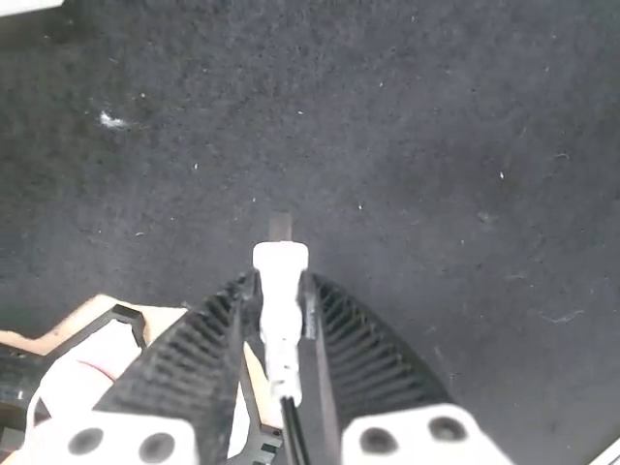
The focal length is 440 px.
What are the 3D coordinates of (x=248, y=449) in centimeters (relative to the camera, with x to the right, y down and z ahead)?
(-3.2, 12.7, 25.0)

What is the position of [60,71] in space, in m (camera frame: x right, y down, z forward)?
(-0.091, -0.057, 0.165)

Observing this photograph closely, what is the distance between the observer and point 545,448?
0.798ft

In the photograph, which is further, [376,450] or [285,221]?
[285,221]

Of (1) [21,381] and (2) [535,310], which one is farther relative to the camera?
(1) [21,381]

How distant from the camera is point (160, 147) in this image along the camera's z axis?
17.6cm

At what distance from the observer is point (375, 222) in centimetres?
18.8

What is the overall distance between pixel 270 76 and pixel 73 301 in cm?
14.3

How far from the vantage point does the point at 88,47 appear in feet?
0.528

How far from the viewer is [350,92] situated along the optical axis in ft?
0.539

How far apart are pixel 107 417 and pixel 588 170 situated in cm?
18.5

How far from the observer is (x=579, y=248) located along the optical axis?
19.0 cm

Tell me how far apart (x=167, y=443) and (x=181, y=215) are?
0.126 m

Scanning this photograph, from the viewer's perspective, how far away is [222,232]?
191 mm

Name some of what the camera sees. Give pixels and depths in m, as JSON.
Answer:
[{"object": "white plug", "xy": [279, 264], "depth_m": 0.128}]

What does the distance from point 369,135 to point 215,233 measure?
0.078 meters

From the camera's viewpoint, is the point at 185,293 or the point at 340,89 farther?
the point at 185,293

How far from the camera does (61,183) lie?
0.183m
